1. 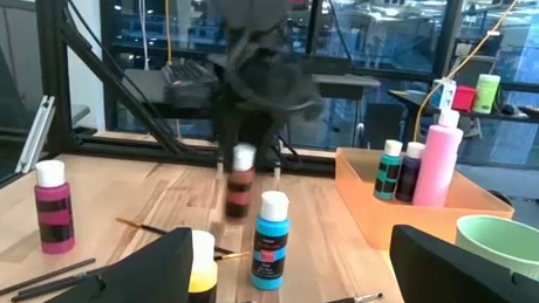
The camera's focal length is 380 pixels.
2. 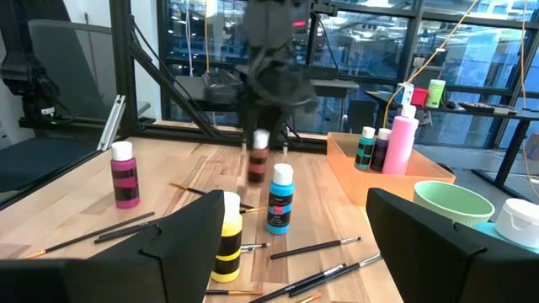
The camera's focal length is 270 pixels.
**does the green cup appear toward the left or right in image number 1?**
right

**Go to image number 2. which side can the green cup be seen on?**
right

